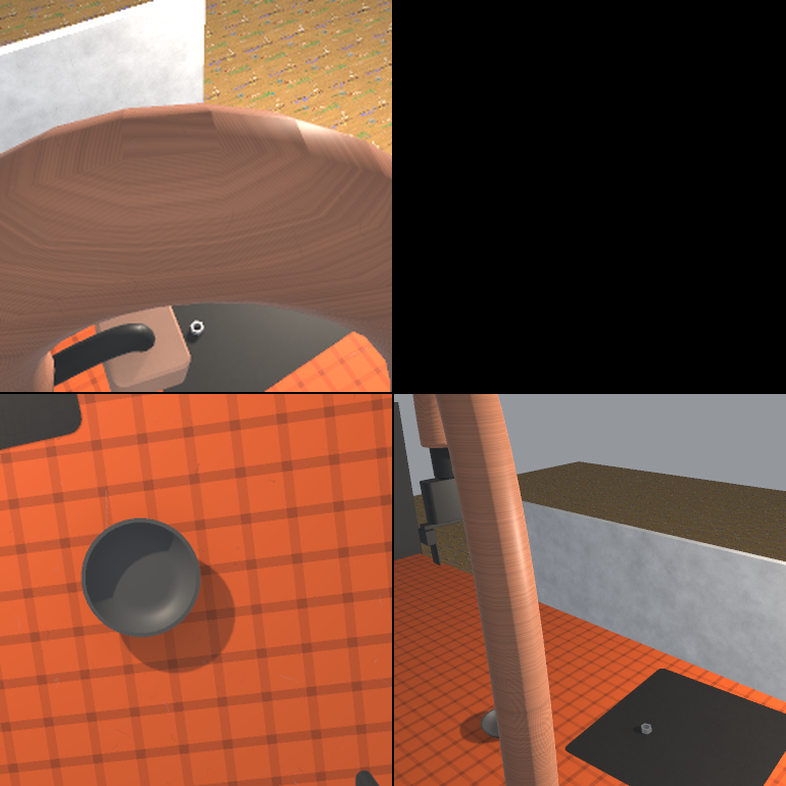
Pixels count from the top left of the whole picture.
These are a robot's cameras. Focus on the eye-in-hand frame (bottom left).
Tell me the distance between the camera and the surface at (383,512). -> roughly 43.9 centimeters
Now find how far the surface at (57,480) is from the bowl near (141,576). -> roughly 9.2 centimeters
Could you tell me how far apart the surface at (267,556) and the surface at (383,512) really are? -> roughly 8.7 centimeters
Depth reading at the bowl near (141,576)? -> roughly 43.7 centimeters
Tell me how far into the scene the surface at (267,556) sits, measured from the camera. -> roughly 44.1 centimeters
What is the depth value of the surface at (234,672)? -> roughly 45.1 centimeters
